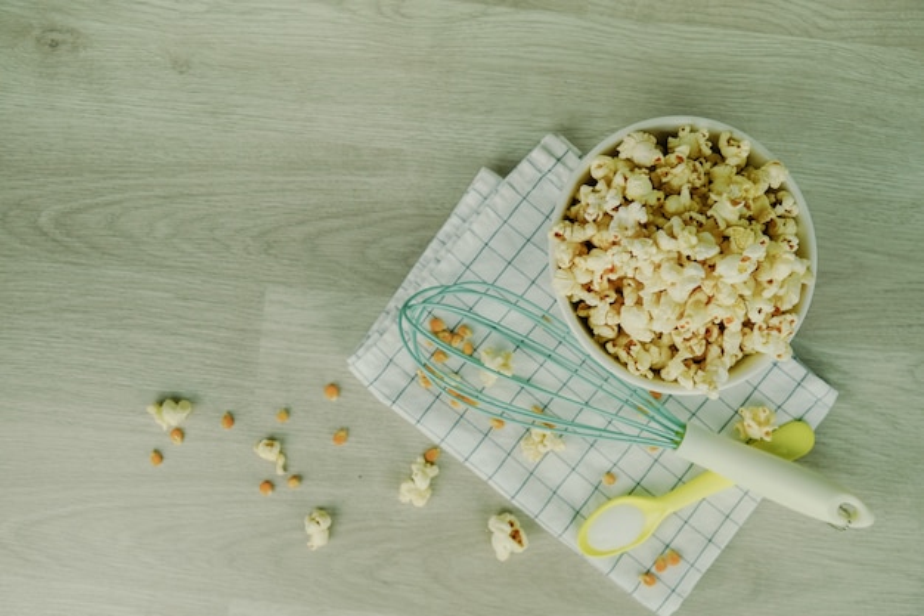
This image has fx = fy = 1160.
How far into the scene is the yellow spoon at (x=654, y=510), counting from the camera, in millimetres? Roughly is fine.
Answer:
643
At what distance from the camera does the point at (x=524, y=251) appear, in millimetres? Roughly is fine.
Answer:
656
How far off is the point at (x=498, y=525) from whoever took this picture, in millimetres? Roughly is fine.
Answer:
664
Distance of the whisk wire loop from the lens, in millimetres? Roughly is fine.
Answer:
639
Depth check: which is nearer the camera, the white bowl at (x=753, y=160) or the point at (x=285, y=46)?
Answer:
white bowl at (x=753, y=160)
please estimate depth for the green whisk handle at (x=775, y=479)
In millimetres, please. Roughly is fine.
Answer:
592
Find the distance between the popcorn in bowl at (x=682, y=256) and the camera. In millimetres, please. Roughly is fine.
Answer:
558
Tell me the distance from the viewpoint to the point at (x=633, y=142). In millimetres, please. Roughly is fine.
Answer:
573
